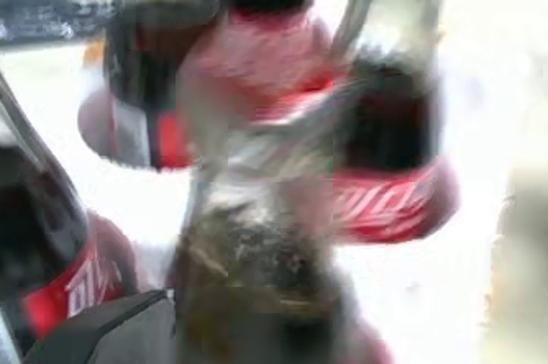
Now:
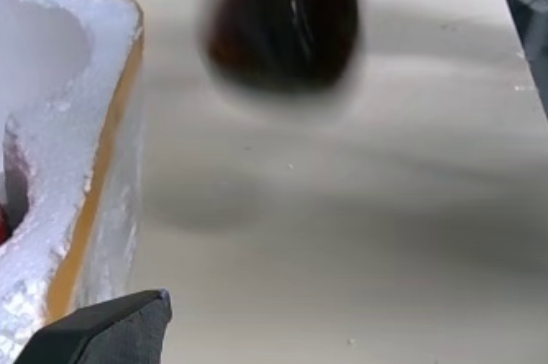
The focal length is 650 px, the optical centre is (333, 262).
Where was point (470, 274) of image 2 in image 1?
out of view
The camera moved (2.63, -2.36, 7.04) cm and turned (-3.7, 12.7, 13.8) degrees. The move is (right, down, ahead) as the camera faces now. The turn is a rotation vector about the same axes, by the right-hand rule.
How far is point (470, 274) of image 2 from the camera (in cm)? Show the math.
Same point in image 1: out of view, so can't triangulate
Depth by eye ~ 30.6 cm
